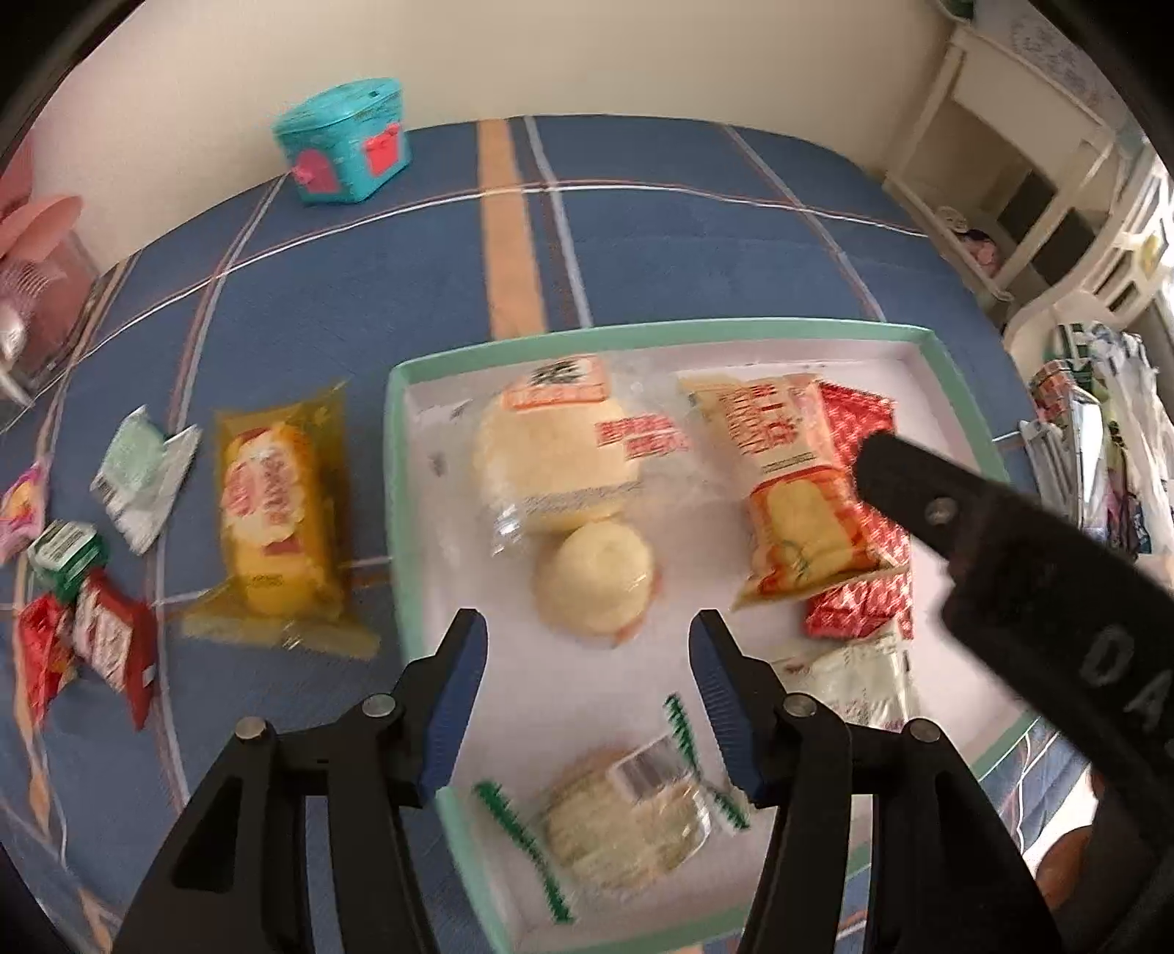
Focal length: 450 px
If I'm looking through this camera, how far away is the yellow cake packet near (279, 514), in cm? 12.4 centimetres
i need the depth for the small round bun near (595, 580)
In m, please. 0.132 metres
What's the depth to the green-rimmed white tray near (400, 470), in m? 0.149 metres
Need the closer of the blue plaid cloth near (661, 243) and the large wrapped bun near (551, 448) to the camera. the large wrapped bun
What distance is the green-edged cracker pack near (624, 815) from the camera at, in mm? 116 millimetres
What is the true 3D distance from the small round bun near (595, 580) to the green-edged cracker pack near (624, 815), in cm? 7.7 centimetres
